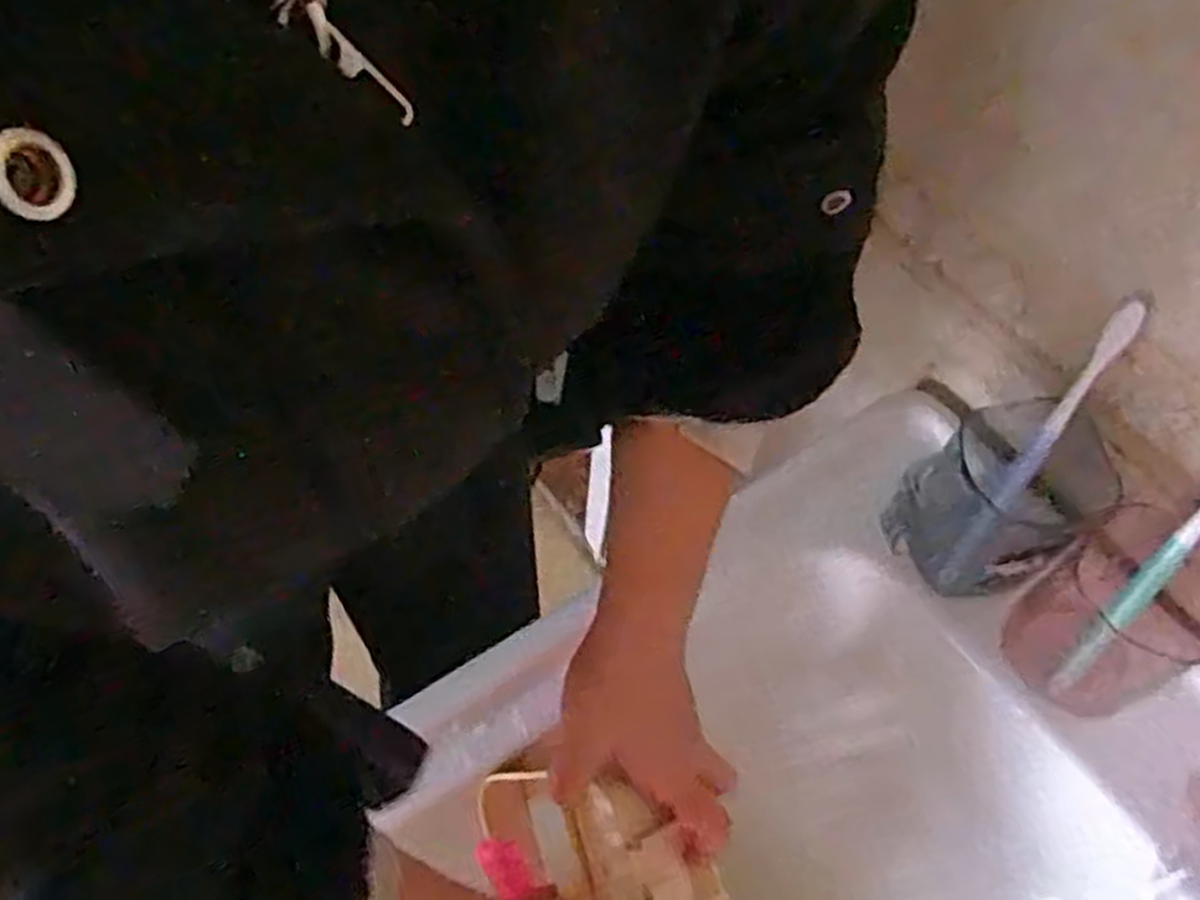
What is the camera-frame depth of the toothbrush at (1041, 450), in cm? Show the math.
Edges: (1144, 297), (945, 586)
True size across the view ≈ 19.1 cm
Size in the image = √((1144 − 945)² + (586 − 297)²) = 351 px
Focal length ≈ 920 px
Distance from the camera = focal length × true size ÷ size in the image = 920 × 19.1 ÷ 351 = 50.1 cm
